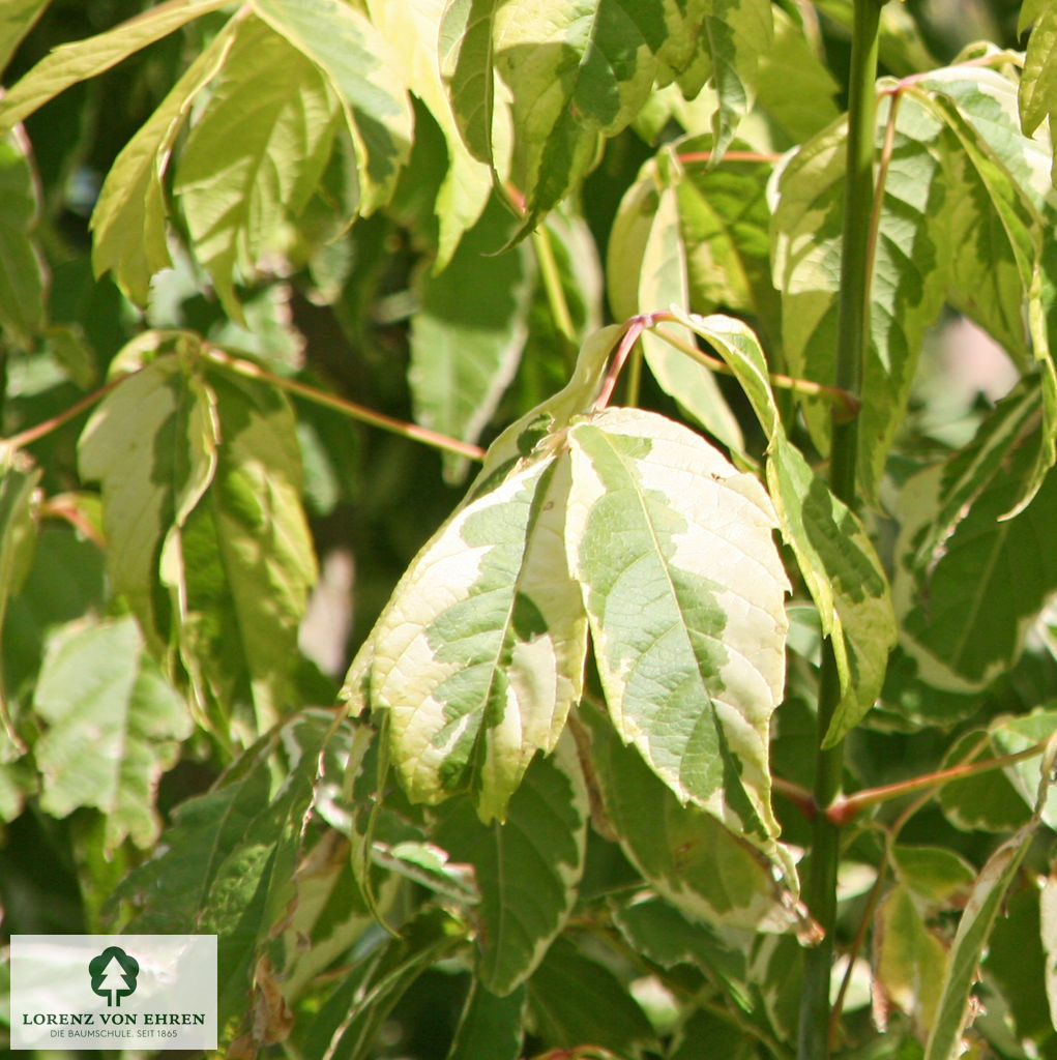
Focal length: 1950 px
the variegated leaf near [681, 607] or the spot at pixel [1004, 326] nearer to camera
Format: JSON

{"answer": "variegated leaf near [681, 607]"}

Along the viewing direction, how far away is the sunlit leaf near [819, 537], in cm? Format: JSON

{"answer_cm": 34.9}

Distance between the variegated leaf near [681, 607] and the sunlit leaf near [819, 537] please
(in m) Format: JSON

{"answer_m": 0.037}

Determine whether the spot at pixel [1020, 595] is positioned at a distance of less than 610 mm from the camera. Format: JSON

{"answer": true}

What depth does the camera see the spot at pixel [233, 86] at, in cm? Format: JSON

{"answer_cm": 43.1}

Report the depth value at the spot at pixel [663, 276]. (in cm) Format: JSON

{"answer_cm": 43.3}

